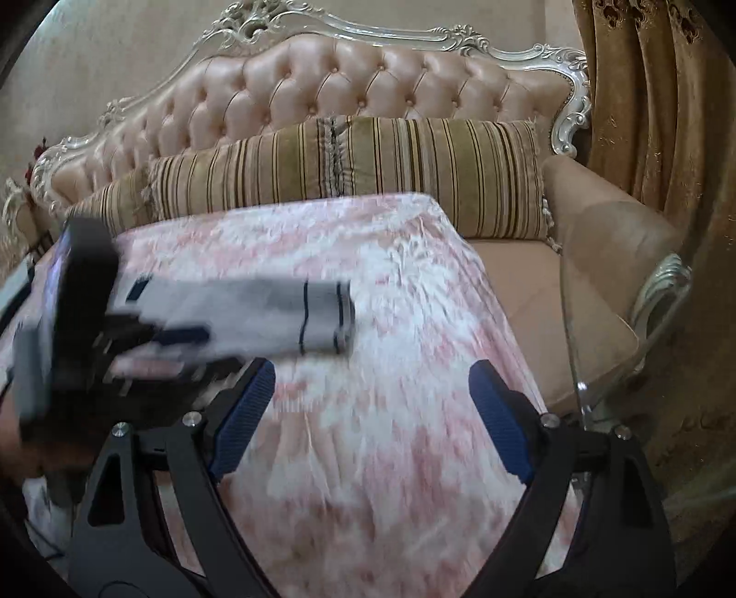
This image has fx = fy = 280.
[INFO] less depth (the surface at (x=288, y=413) vs the surface at (x=496, y=180)): The surface at (x=288, y=413).
[INFO] the surface at (x=490, y=84) range from camera: 62.8 centimeters.
[INFO] the surface at (x=490, y=84) → the surface at (x=263, y=187) length: 70.7 centimeters.
[INFO] sensor-to-surface at (x=341, y=307) distance: 22.3 centimeters.
[INFO] the surface at (x=376, y=133) depth (from camera): 58.9 centimeters.
[INFO] camera depth of the surface at (x=263, y=187): 58.2 centimeters.
[INFO] measured depth of the surface at (x=493, y=357): 19.9 centimeters.
